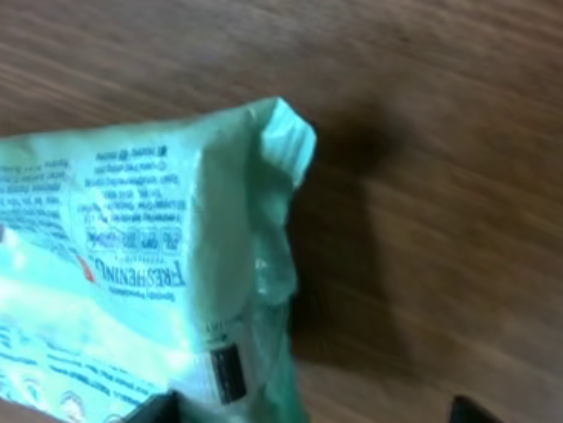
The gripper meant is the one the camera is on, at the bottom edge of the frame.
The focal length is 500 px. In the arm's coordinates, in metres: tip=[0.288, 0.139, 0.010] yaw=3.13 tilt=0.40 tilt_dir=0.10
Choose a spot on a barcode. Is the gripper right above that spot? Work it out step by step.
Barcode: at (226, 359)
Going straight down, the gripper lands at: (351, 344)
Gap right in the picture ≈ -0.011 m
Gap up in the picture ≈ 0.018 m, ignoring height (the point only appears below the landing spot because of the viewpoint)
Picture right, in the arm's axes = (cos(yaw), sin(yaw)) = (cos(3.13), sin(3.13)) = (-1.000, 0.012)
Picture up, in the arm's axes = (-sin(yaw), cos(yaw)) = (-0.012, -1.000)
Move = gap right × picture right + gap up × picture up = -0.011 × (-1.000, 0.012) + 0.018 × (-0.012, -1.000) = (0.011, -0.018) m
New position = tip + move = (0.288, 0.139) + (0.011, -0.018) = (0.299, 0.121) m
Length of the move = √(0.011² + (-0.018)²) = 0.021 m
Lined up (within 0.02 m)? 0.021 ≥ 0.02, so no
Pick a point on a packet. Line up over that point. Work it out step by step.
Packet: at (117, 222)
Going straight down, the gripper lands at: (351, 344)
Gap right in the picture ≈ -0.030 m
Gap up in the picture ≈ 0.040 m
Picture right, in the arm's axes = (cos(yaw), sin(yaw)) = (cos(3.13), sin(3.13)) = (-1.000, 0.012)
Picture up, in the arm's axes = (-sin(yaw), cos(yaw)) = (-0.012, -1.000)
Move = gap right × picture right + gap up × picture up = -0.030 × (-1.000, 0.012) + 0.040 × (-0.012, -1.000) = (0.030, -0.040) m
New position = tip + move = (0.288, 0.139) + (0.030, -0.040) = (0.318, 0.099) m
Length of the move = √(0.030² + (-0.040)²) = 0.050 m
Lined up before the move (within 0.02 m)? 0.050 ≥ 0.02, so no
